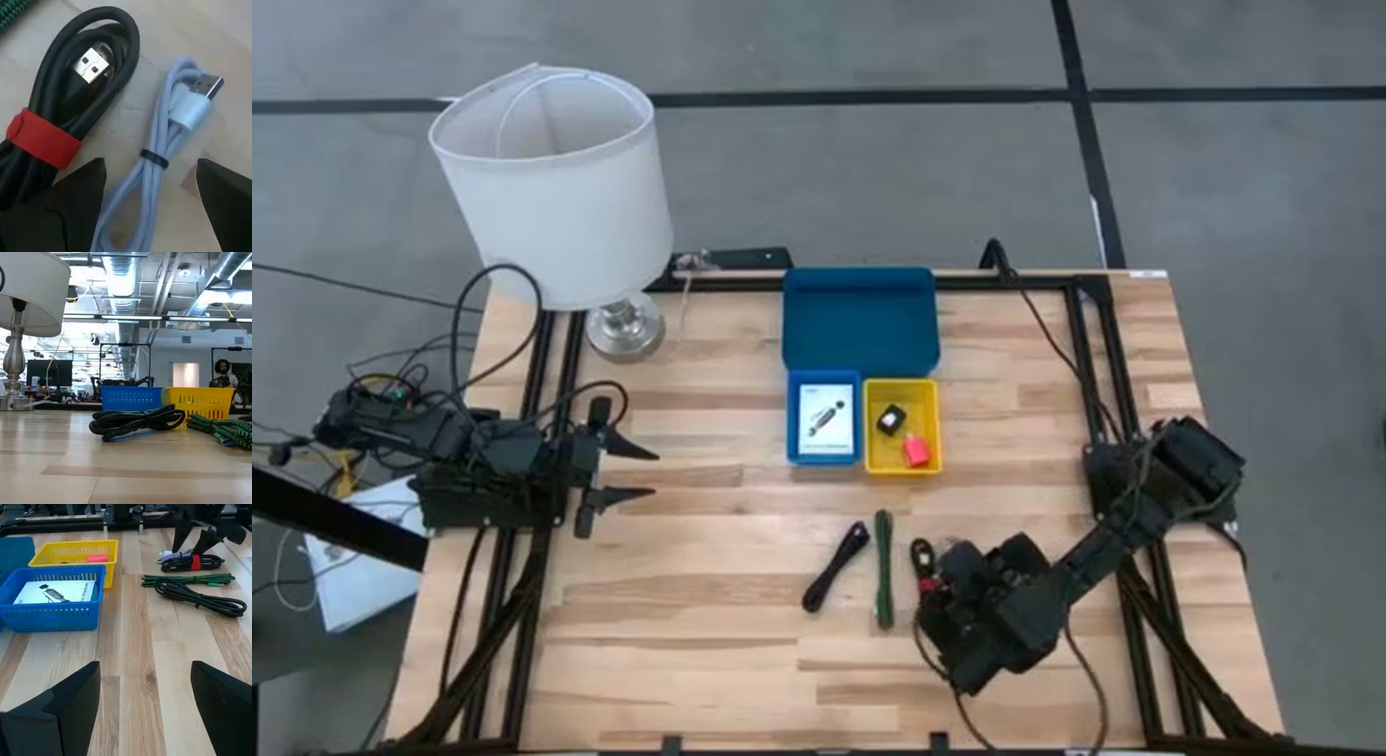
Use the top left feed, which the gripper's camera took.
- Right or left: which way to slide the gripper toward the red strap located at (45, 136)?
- left
